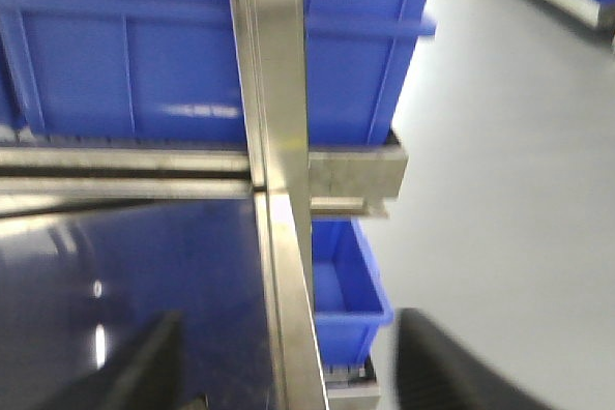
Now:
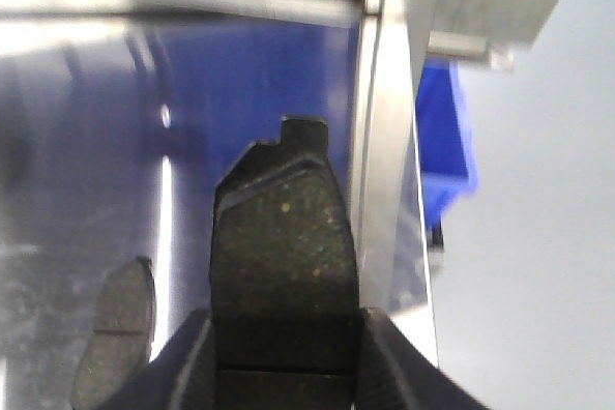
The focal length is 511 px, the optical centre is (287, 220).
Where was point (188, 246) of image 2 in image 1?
out of view
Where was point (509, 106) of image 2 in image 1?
[413, 245]
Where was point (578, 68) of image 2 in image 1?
[463, 207]
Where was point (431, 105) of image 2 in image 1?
[341, 252]
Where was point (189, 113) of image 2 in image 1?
[112, 285]
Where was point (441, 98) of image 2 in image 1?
[348, 245]
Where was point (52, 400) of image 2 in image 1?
out of view
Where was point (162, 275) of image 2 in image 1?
out of view
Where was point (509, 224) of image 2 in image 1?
hidden
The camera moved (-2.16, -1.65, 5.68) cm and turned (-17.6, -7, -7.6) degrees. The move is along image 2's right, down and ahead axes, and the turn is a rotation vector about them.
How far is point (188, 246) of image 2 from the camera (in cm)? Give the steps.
Match in image 1: out of view, so can't triangulate
Estimated depth ≈ 36.0 cm
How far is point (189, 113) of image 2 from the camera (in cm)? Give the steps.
Match in image 1: (112, 285)
Lens distortion: small
With the camera's turn undone = (112, 285) rotated by (17.6, 7, 7.6) degrees = (181, 108)
Shift in x = 181 - 189 = -8 px, too small to triangulate
Estimated depth ≈ 43.4 cm
